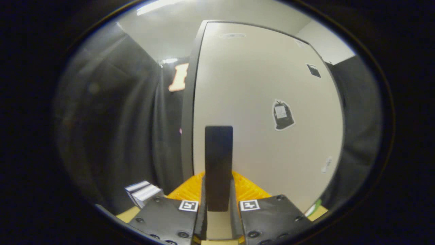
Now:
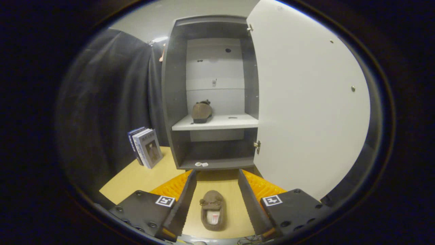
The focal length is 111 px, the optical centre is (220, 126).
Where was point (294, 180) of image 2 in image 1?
out of view
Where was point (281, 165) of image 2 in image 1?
out of view
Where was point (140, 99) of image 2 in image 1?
[142, 135]
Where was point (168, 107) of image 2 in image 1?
hidden
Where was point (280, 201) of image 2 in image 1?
on the gripper
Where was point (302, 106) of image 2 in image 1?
out of view
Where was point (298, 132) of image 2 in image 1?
out of view
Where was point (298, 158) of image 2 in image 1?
out of view
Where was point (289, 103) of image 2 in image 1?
out of view
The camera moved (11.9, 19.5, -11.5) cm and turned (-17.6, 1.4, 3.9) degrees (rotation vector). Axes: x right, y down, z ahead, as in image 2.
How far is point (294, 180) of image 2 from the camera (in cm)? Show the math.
Same point in image 1: out of view, so can't triangulate
Depth by eye ~ 19.4 cm
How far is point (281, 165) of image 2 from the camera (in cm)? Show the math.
Same point in image 1: out of view, so can't triangulate
Depth by eye ~ 25.9 cm
